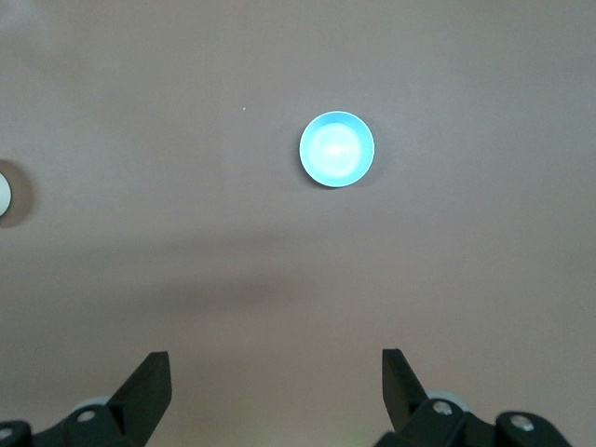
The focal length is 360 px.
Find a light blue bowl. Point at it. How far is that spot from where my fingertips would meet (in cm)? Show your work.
Where the fingertips would meet: at (276, 356), depth: about 16.4 cm
Light blue bowl: at (336, 142), depth: about 61.2 cm
Forward = object depth - fingertip depth = 61.2 - 16.4 = 44.8 cm
Right of the fingertips: about 7.2 cm
Down from the fingertips: about -20.1 cm
Straight-line distance = sqrt(forward^2 + right^2 + down^2) = sqrt(44.8^2 + 7.2^2 + (-20.1)^2) = 49.6 cm
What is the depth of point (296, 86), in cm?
60.5
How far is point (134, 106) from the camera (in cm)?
61.1
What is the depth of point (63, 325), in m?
0.661
